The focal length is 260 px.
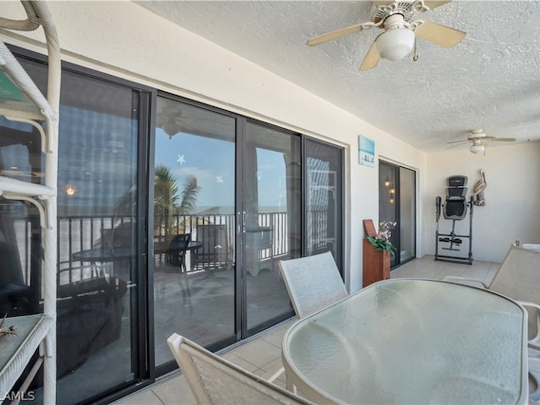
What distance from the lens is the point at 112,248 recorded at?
6.02 ft

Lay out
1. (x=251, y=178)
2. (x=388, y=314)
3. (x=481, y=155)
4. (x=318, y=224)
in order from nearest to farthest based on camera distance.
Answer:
(x=388, y=314) < (x=251, y=178) < (x=318, y=224) < (x=481, y=155)

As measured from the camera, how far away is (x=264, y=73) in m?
2.65

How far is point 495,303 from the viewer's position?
166 centimetres

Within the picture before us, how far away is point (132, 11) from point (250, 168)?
1501 mm

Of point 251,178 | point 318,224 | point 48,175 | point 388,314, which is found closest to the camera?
point 48,175

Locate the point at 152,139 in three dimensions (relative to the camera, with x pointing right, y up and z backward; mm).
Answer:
(-882, 470, -1986)

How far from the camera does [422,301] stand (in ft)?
5.78

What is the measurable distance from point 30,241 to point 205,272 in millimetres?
1239

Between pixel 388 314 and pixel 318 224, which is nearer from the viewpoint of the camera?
pixel 388 314

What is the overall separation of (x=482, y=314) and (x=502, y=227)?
19.6 ft

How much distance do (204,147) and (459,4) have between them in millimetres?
2094

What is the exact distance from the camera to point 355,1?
1736mm

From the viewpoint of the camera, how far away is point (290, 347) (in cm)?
120

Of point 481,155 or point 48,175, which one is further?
point 481,155

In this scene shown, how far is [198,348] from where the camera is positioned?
670 mm

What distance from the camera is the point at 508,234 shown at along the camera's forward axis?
5875 millimetres

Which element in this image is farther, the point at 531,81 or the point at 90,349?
the point at 531,81

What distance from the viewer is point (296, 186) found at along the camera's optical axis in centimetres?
324

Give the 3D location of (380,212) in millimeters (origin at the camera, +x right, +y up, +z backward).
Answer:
(2090, -199, -4992)

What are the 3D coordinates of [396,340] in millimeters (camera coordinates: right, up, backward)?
(611, -670, -1273)

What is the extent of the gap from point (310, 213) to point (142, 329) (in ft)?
7.32

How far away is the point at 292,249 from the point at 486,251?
5.62 metres
